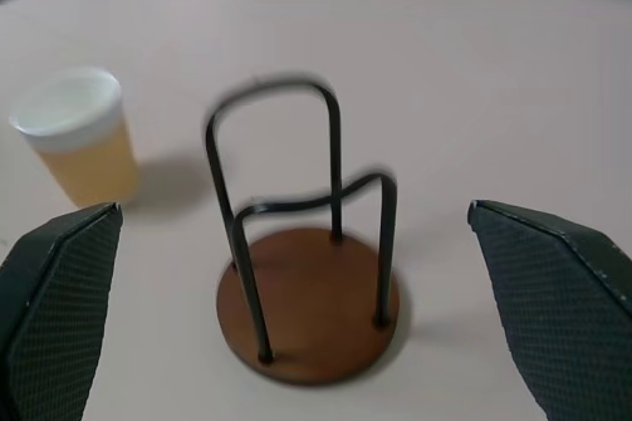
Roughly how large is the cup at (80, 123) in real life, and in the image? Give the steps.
Real size ~ 10.4 cm
Opposite edges: (47, 81), (135, 192)
Size in pixels = sqrt((135 - 47)**2 + (192 - 81)**2) = 142 px
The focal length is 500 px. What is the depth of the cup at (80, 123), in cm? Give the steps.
Distance = focal length * real size / size in pixels = 500 * 10.4 / 142 = 36.6 cm
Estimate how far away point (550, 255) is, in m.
0.08
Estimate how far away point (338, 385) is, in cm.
24.7
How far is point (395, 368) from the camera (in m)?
0.25
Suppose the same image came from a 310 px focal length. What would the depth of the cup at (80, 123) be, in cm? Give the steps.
Distance = focal length * real size / size in pixels = 310 * 10.4 / 142 = 22.7 cm
